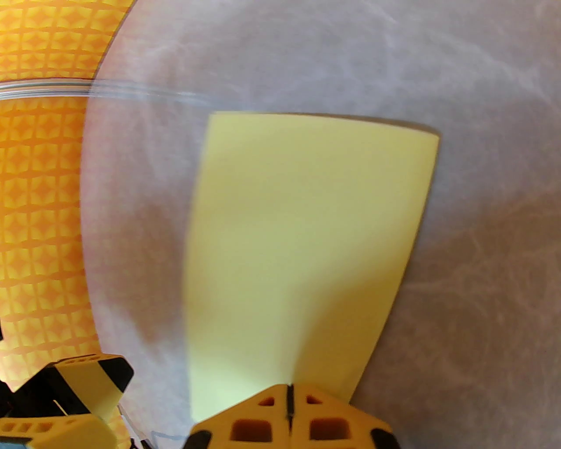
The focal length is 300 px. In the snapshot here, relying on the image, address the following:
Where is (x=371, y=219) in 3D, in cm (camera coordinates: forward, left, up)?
(7.3, -2.2, 0.5)

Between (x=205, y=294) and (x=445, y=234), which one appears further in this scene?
(x=205, y=294)

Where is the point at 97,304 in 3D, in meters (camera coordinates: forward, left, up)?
(0.407, 0.316, -0.107)

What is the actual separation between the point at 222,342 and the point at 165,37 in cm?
20.8

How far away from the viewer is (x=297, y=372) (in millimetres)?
97

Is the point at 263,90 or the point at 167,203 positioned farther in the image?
the point at 167,203

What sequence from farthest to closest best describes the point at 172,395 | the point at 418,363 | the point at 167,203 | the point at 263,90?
1. the point at 172,395
2. the point at 167,203
3. the point at 263,90
4. the point at 418,363

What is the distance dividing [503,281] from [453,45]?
5.8cm

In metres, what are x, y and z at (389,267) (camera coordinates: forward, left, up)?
(0.071, -0.026, -0.007)

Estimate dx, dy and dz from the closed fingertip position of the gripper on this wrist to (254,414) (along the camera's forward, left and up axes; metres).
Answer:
(-0.021, 0.010, 0.002)

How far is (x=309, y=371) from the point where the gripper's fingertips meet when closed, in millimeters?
8

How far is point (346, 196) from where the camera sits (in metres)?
0.078

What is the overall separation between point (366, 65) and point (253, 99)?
0.158 feet

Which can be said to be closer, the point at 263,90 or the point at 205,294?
the point at 263,90

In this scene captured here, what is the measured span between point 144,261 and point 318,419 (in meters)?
0.171

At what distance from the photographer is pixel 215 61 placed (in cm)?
11.7

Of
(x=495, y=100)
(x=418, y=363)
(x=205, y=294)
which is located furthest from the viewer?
(x=205, y=294)

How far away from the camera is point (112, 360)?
16.3 cm

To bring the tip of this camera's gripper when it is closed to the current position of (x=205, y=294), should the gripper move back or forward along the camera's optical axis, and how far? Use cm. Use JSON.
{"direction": "forward", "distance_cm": 4.5}

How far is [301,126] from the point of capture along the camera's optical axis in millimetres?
86

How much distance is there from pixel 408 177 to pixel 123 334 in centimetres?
32.8

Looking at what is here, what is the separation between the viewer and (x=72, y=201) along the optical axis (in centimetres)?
50.3

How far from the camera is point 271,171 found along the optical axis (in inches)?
3.83

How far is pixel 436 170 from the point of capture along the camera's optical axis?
0.060 m

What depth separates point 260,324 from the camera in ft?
0.354

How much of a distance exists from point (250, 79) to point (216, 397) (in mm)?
159

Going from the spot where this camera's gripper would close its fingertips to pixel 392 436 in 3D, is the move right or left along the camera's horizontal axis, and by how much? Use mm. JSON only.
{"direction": "right", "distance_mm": 25}
